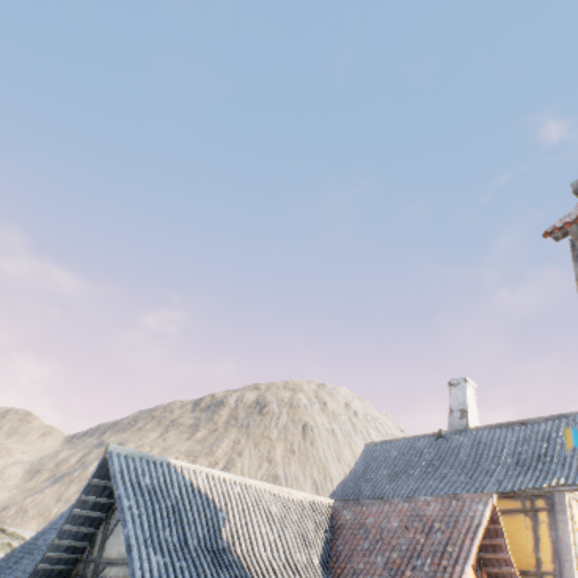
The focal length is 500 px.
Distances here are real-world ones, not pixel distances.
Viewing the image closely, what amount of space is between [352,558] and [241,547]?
334 cm

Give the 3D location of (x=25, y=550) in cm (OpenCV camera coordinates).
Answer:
(-806, 818, 1548)

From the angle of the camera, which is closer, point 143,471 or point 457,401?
point 143,471

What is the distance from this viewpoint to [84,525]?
1176 cm

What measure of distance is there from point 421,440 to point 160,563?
1369cm

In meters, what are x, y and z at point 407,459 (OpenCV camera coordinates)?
(4.92, 7.08, 19.57)

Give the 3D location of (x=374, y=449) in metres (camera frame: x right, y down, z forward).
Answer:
(3.92, 7.37, 21.71)

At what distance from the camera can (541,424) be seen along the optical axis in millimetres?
16935

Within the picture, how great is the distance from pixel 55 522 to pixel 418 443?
13.7 meters

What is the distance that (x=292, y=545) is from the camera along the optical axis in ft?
41.3

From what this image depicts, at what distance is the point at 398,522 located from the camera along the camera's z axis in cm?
1310

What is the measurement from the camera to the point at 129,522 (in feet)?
32.5

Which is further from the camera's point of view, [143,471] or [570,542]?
[570,542]

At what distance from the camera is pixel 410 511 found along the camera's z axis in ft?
43.5

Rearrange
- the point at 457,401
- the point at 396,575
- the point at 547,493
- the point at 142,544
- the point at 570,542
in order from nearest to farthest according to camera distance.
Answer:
the point at 142,544
the point at 396,575
the point at 570,542
the point at 547,493
the point at 457,401

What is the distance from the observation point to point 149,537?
9.90 meters

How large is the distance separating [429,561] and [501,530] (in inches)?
94.1

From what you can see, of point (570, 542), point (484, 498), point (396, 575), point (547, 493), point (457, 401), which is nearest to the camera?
point (396, 575)

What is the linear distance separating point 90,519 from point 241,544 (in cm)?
360

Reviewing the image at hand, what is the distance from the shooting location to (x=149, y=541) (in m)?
9.81

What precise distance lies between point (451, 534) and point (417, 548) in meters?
0.95

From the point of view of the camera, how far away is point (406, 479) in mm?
18193

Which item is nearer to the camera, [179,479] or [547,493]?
[179,479]
